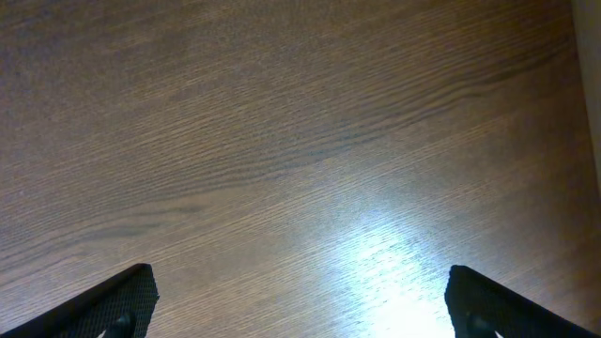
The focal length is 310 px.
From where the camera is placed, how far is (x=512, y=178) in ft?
0.953

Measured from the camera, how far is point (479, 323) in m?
0.079

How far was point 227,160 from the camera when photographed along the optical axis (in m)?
0.247

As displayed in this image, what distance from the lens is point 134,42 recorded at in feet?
0.733

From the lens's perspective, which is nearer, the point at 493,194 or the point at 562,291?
the point at 493,194

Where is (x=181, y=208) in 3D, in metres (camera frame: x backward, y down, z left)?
(-0.248, 0.034, 0.095)

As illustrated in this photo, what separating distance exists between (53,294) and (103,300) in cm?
24.0

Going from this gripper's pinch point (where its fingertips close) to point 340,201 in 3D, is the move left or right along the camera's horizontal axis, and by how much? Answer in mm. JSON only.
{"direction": "right", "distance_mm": 38}

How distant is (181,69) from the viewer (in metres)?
0.231

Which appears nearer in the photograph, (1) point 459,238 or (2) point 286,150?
(2) point 286,150

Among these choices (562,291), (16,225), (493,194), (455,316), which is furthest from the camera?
(562,291)

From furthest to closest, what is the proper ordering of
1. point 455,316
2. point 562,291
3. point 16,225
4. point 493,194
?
point 562,291, point 493,194, point 16,225, point 455,316

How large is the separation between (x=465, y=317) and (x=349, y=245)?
194mm

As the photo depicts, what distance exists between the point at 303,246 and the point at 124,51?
21.0 centimetres

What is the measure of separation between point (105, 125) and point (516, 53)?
35.2 cm

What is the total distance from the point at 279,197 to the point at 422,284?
16.6 cm

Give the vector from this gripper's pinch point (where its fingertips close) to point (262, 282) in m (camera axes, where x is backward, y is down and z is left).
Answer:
(-0.174, 0.066, 0.031)

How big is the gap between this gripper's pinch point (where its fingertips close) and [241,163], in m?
0.166

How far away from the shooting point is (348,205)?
0.884ft

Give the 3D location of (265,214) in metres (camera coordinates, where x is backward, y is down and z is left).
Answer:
(-0.260, 0.040, 0.028)

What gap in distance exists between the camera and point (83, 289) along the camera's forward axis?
246 mm

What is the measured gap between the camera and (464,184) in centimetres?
28.3

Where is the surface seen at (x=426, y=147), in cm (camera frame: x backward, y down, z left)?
(-27.2, -1.8, -11.5)

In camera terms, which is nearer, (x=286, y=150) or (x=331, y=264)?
(x=286, y=150)

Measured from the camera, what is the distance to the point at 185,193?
24.6cm

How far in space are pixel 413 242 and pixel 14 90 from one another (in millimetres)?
343

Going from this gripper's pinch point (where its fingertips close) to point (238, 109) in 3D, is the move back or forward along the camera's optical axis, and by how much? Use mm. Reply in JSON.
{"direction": "forward", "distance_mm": 147}
